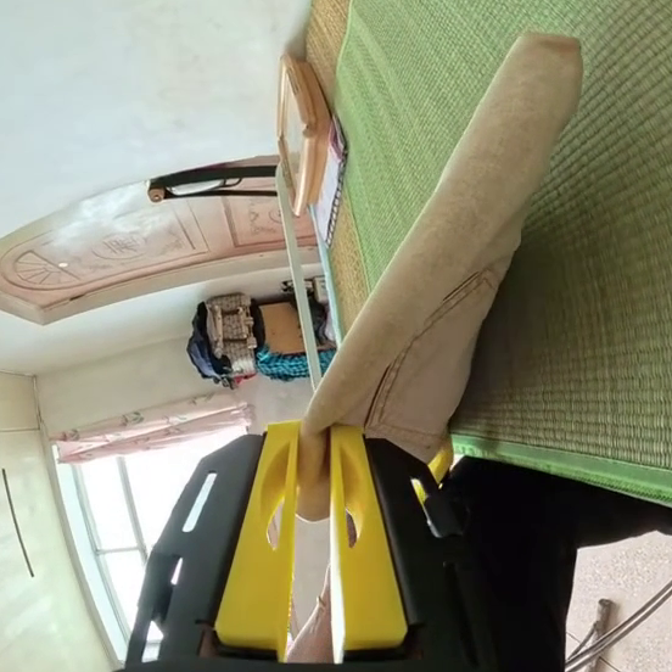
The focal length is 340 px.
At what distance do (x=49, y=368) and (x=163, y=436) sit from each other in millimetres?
1544

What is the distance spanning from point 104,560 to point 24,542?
103.8 cm

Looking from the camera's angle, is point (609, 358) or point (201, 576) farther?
point (609, 358)

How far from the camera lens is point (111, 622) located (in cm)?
253.5

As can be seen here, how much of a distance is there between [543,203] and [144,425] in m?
3.63

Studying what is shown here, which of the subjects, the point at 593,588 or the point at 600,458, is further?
the point at 593,588

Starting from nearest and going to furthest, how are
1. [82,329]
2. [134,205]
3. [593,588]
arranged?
[593,588] → [134,205] → [82,329]

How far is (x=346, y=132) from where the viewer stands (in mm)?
752

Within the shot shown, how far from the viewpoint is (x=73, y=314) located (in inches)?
82.90

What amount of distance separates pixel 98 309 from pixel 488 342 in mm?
2635

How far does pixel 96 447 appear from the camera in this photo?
3.00 metres

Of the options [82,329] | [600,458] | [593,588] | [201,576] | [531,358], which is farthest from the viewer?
[82,329]

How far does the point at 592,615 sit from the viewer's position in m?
0.65

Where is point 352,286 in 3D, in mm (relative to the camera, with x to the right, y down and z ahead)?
(43, -129, 908)

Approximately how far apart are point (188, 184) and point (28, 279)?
1.31 meters

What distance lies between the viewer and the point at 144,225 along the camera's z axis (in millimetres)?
1683

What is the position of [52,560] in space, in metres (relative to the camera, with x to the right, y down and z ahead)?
(-3.133, 2.198, 2.347)

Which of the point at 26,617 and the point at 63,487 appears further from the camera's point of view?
the point at 63,487

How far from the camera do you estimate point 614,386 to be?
0.21 meters

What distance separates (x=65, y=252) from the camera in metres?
1.60

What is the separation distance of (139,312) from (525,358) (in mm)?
2730

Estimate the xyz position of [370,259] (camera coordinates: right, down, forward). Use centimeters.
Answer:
(7.4, -16.5, 74.5)

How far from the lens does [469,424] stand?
41.2 cm
